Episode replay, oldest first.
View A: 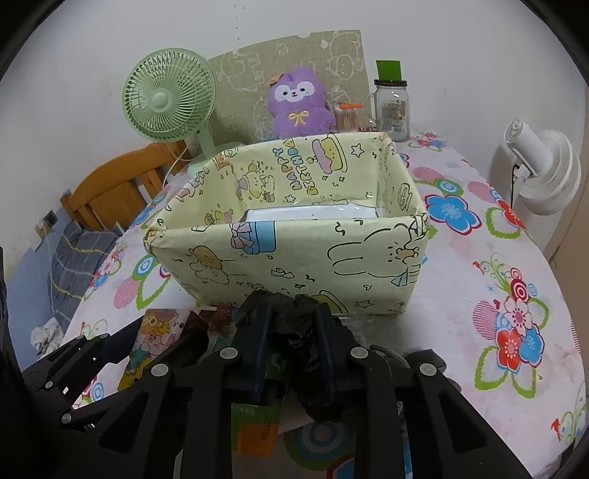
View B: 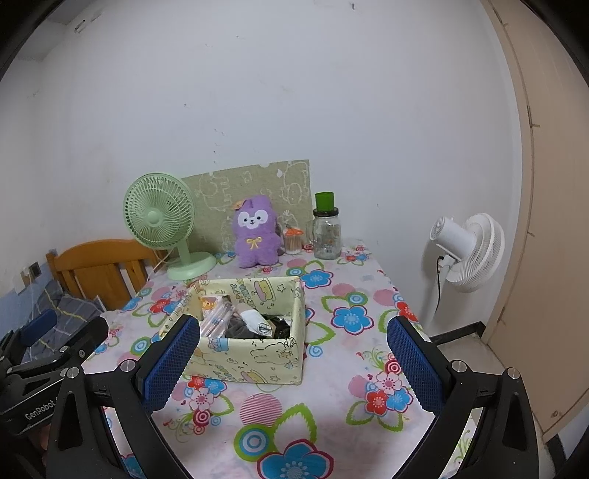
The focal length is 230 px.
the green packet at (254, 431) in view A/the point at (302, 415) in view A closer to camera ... The green packet at (254, 431) in view A.
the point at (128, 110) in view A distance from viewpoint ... 31.9 cm.
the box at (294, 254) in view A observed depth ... 12.7 cm.
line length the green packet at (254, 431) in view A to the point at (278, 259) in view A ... 10.0 cm.
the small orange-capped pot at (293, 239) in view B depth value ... 68.7 cm.
